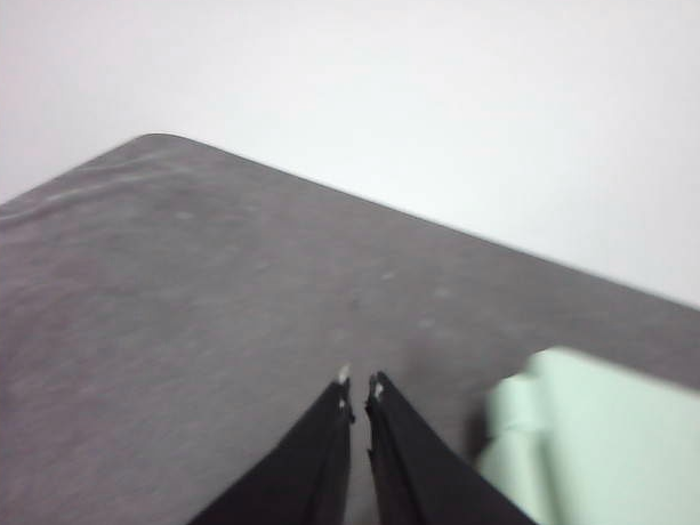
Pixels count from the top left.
Query: Work out how far point 456,450 is from the camera's viewpoint. [centimetres]
Result: Approximately 38.9 centimeters.
Query: How far apart, point to point, are point 40,126 and point 456,450 (centimetres)?
Result: Just about 75.7 centimeters.
Query: In three-dimensional space, how far apart are point 394,131 and point 34,87 (centimetres)?
Result: It comes to 52.3 centimeters.
Query: What distance is there between point 230,70 and point 178,315 (centimetres)?
Result: About 40.1 centimeters.
